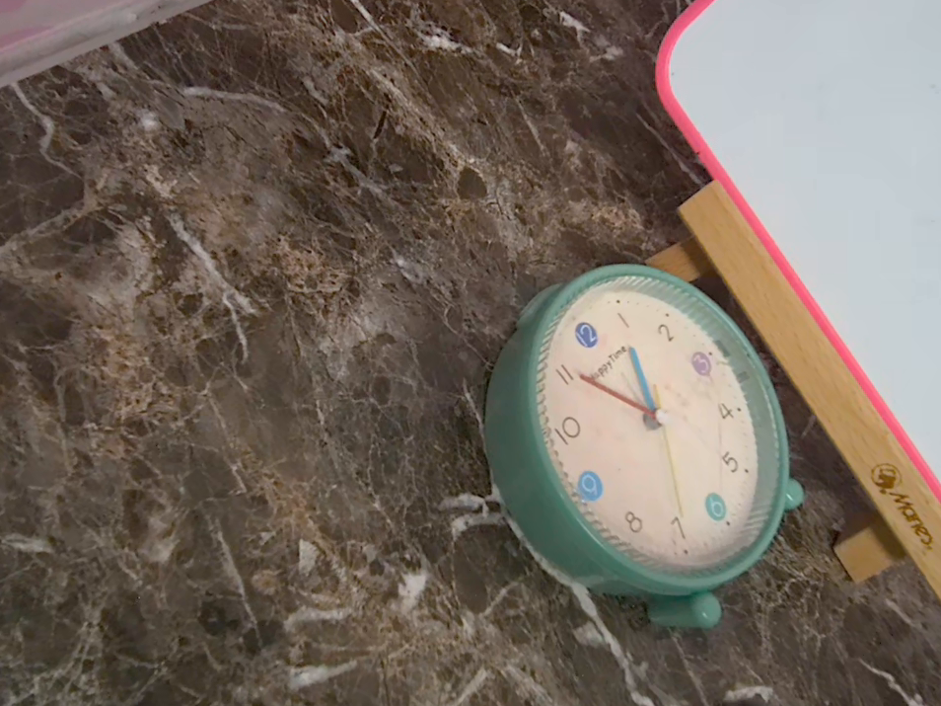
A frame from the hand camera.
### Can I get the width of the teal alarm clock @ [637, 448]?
I'd estimate 12.4 centimeters.

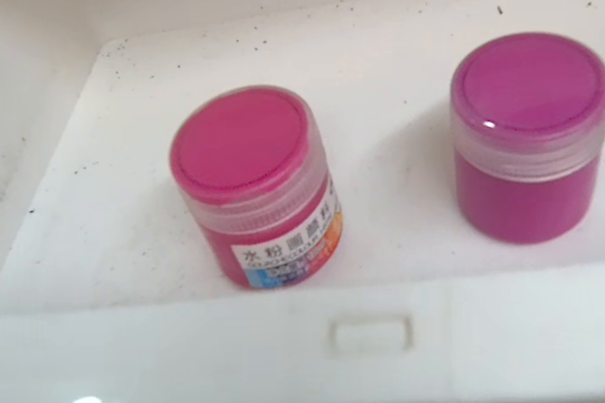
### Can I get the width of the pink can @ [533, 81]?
I'd estimate 3.2 centimeters.

